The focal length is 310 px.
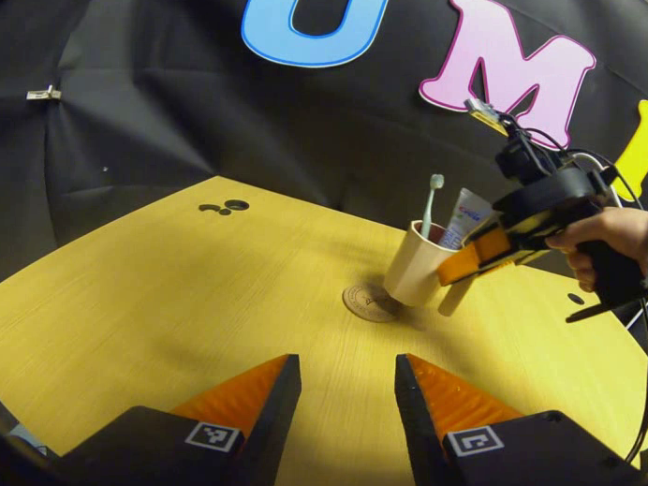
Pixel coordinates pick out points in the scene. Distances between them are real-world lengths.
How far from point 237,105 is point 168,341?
1.776ft

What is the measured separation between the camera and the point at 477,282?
562 millimetres

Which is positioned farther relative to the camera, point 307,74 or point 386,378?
point 307,74

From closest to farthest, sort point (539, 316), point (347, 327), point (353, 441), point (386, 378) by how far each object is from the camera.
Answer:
point (353, 441) < point (386, 378) < point (347, 327) < point (539, 316)

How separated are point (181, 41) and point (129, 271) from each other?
0.557 m

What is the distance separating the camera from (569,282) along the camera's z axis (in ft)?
2.186

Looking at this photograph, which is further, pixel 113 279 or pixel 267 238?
pixel 267 238

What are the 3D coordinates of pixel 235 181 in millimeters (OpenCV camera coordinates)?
(-232, -178, 739)

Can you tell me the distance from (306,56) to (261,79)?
11.0 cm

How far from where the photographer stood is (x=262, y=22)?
431mm

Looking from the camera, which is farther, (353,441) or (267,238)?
(267,238)

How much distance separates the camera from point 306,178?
2.266 feet

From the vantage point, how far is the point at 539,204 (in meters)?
0.206

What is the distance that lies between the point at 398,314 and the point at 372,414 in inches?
7.64

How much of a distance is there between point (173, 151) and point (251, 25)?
0.375 meters

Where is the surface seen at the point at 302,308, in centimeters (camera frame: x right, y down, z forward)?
(-2.9, 10.0, 39.3)

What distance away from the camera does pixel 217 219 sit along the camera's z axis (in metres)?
0.551

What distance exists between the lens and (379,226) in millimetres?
711

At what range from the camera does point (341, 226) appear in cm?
66.2

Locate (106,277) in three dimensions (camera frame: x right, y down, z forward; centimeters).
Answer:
(-29.5, 5.8, 32.4)

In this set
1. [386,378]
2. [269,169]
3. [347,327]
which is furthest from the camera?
[269,169]

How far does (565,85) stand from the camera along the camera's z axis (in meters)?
0.382

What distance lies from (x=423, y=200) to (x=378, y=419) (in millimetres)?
536
